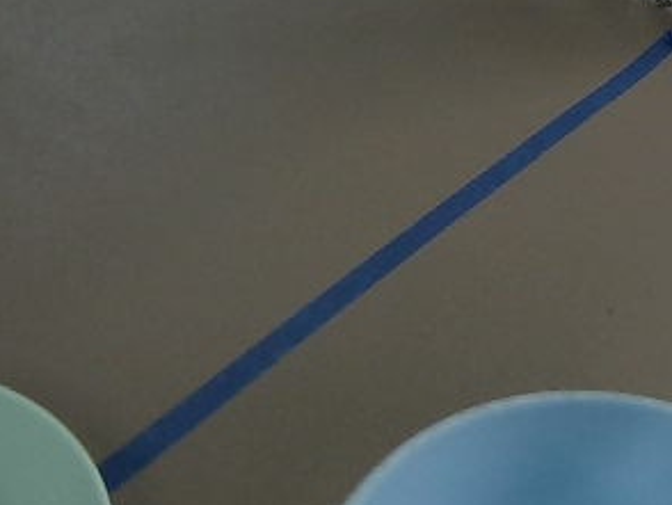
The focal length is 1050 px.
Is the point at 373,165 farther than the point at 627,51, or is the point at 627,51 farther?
the point at 627,51

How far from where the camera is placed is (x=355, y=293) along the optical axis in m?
0.36

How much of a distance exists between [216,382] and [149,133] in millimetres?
116

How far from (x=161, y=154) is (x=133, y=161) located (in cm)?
1.0

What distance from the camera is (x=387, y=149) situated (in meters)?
0.41

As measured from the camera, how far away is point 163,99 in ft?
1.39

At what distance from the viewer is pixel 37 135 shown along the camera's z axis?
407 mm

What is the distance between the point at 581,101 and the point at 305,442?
0.673 ft

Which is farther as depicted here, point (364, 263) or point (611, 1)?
point (611, 1)

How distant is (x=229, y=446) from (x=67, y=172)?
0.425ft

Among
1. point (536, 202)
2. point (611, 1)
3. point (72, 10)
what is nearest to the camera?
point (536, 202)

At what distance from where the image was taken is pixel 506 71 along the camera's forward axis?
17.88 inches

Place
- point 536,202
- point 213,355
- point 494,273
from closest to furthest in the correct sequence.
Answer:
point 213,355, point 494,273, point 536,202

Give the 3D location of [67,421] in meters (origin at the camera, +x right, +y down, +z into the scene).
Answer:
(-0.078, 0.049, 0.328)

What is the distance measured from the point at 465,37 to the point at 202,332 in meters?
0.20

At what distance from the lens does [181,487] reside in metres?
0.31

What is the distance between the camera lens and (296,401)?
13.10 inches

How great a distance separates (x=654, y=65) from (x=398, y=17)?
0.12 meters

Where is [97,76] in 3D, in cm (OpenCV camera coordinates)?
(-9.3, -7.0, 43.2)

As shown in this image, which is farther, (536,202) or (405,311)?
(536,202)

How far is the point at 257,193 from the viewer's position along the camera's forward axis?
1.292ft

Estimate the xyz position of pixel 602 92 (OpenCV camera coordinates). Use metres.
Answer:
(0.116, -0.070, 0.449)

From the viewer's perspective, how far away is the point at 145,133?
409 mm
